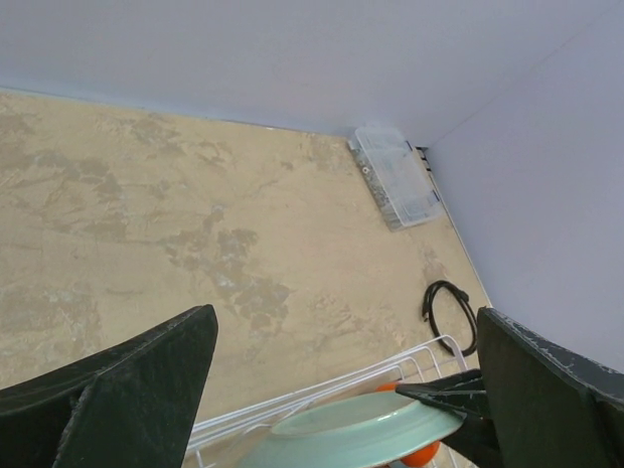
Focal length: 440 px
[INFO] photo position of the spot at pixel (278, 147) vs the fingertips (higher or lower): higher
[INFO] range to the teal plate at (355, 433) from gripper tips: 18.3 centimetres
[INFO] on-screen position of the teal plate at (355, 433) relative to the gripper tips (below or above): below
